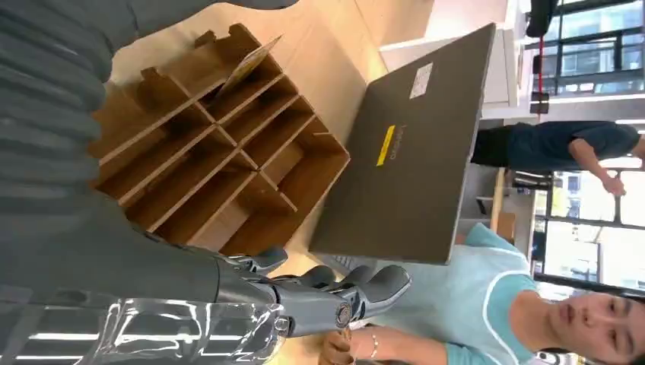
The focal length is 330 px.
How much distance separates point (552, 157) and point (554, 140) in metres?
0.110

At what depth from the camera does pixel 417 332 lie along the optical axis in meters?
0.902

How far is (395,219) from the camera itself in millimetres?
408

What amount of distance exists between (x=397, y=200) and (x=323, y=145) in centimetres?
11.8

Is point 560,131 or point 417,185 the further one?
point 560,131

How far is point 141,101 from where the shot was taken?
11.83 inches

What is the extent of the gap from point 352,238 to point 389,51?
43.2 centimetres

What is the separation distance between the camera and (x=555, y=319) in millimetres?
742

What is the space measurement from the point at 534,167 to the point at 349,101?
2.116 meters

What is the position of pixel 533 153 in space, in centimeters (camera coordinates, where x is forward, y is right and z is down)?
(216.9, 140.0, -21.1)

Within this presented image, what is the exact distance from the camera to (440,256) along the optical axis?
1.096 feet

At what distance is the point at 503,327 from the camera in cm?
80.5

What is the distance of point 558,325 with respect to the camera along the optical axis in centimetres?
73.3

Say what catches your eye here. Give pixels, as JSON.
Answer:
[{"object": "tan card", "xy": [249, 61]}, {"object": "box", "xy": [204, 152]}]

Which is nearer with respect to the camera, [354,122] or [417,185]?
[417,185]

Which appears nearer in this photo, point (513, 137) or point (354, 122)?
point (354, 122)

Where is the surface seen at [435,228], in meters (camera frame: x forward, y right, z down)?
(0.355, 0.121, 0.047)

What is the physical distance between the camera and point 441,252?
1.099 feet
